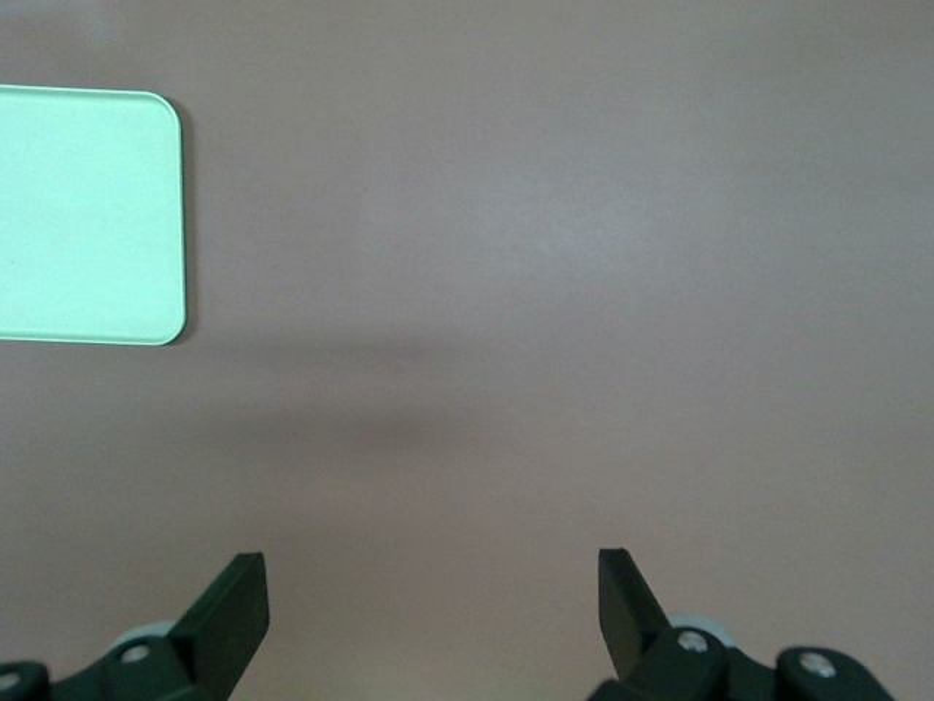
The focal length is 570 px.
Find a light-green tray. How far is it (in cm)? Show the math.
Position in the image: (92, 222)
Opposite edges: (92, 91), (92, 341)
Apparent size = 341 - 91 = 250 px
Physical size ≈ 26.5 cm
Distance from the camera = focal length * physical size / apparent size = 570 * 26.5 / 250 = 60.4 cm
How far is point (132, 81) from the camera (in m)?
0.588
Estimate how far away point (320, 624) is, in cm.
67.5
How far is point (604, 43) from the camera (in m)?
0.582
